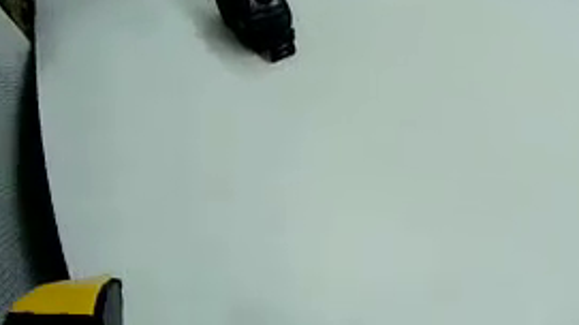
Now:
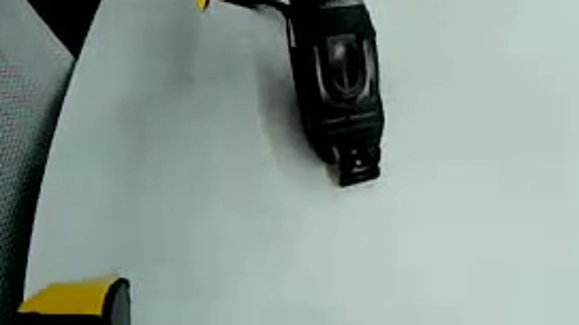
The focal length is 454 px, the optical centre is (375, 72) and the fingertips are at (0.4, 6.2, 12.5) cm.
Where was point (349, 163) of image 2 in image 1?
[275, 46]
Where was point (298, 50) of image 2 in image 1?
out of view
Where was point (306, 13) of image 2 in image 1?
out of view
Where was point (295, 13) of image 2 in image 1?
out of view
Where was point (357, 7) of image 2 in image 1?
out of view
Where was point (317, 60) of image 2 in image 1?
out of view
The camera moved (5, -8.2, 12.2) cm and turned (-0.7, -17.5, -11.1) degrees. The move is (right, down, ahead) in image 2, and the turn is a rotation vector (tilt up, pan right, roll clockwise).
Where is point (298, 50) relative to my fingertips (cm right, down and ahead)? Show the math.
Same point in image 1: out of view, so can't triangulate
Depth by eye ≈ 24.4 cm
Right of the camera = (x - centre x) × depth / focal length = (298 - 375) × 24.4 / 454 = -4.1 cm
Down from the camera = (y - centre y) × depth / focal length = (50 - 72) × 24.4 / 454 = -1.2 cm
From the fingertips = (right, down, depth) - fingertips = (-4.1, -1.2, 24.4) - (0.4, 6.2, 12.5) = (-4.5, -7.4, 11.9) cm
Would closing now pinch that exact spot? no
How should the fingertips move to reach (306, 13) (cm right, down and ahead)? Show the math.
Same point in image 1: out of view, so can't triangulate
Depth by eye ≈ 23.8 cm
Right of the camera = (x - centre x) × depth / focal length = (306 - 375) × 23.8 / 454 = -3.6 cm
Down from the camera = (y - centre y) × depth / focal length = (13 - 72) × 23.8 / 454 = -3.1 cm
From the fingertips = (right, down, depth) - fingertips = (-3.6, -3.1, 23.8) - (0.4, 6.2, 12.5) = (-4.0, -9.3, 11.3) cm
Would closing now pinch that exact spot? no
